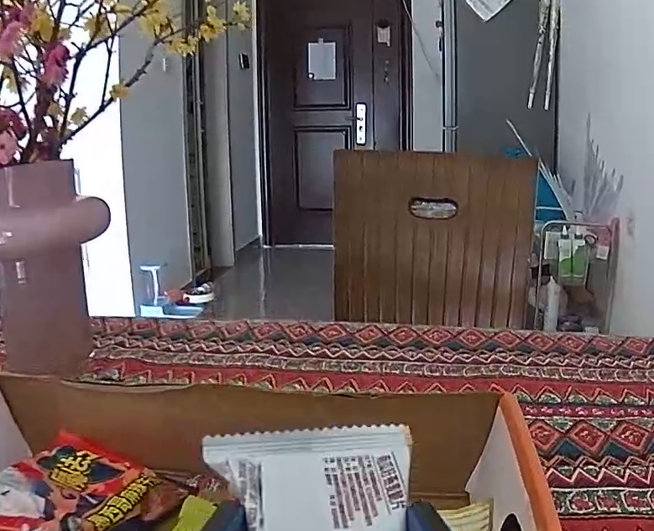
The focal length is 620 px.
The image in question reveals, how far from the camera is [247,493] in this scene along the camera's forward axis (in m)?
0.139

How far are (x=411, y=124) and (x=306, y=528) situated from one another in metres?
4.742

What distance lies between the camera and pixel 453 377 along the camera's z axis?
529 millimetres

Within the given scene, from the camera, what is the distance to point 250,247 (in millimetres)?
4780

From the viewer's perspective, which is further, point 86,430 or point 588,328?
point 588,328

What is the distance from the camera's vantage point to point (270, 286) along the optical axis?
3.807 meters

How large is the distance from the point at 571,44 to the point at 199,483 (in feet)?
8.917

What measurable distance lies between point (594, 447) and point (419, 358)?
20.8cm

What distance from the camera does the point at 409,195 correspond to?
46.99 inches

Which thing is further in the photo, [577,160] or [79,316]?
[577,160]

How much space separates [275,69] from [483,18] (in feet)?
7.276

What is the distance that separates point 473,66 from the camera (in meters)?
2.908

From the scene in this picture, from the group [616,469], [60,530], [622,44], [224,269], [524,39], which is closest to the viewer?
[60,530]

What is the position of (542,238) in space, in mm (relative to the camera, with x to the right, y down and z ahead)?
(699, -102, 1957)

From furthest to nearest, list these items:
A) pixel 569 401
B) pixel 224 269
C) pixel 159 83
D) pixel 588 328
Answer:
pixel 224 269
pixel 159 83
pixel 588 328
pixel 569 401

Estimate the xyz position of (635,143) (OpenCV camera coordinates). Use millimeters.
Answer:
(931, -402, 1722)

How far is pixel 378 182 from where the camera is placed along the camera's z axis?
3.963 ft

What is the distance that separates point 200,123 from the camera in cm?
379.8

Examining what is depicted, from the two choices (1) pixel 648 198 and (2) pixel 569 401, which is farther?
(1) pixel 648 198

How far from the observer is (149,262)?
3.099 metres

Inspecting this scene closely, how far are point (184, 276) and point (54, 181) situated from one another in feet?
10.100

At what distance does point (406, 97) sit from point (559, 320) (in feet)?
9.955

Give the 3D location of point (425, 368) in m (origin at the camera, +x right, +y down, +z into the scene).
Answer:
(0.089, 0.092, 0.554)
